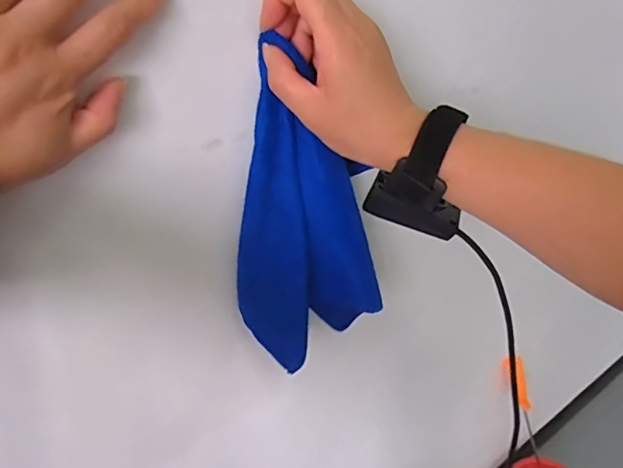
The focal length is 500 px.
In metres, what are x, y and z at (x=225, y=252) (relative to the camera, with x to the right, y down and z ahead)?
(-0.070, 0.015, 0.402)

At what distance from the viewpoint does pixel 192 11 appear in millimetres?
300

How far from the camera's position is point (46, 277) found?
0.32 metres

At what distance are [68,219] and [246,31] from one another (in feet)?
0.54

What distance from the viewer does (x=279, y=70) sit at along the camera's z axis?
0.32 m

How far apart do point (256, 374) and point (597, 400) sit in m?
0.97

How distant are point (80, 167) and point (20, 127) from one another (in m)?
0.07

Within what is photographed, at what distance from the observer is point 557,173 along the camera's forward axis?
299mm

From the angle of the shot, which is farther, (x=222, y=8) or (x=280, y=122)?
(x=280, y=122)

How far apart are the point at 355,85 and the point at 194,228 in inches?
6.44

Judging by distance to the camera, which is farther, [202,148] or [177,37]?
[202,148]

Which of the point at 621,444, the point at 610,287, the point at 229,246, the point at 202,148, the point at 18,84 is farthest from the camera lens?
the point at 621,444

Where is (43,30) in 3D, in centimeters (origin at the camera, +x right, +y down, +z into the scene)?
(-12.6, -9.5, 23.4)

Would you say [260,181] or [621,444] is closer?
[260,181]

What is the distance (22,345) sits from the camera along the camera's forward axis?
32.4cm

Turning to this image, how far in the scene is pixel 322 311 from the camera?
1.465ft

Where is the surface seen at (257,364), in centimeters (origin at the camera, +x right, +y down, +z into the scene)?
(-5.2, 12.5, 47.9)

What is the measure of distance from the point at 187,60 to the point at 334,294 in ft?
0.72

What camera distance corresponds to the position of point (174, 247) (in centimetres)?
37.7

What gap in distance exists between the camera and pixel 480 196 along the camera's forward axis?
0.31 meters

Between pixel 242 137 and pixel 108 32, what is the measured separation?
0.397 ft

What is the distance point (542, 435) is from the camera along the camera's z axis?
1.17 meters

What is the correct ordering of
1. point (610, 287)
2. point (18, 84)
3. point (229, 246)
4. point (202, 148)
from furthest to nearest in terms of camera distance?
point (229, 246)
point (202, 148)
point (610, 287)
point (18, 84)
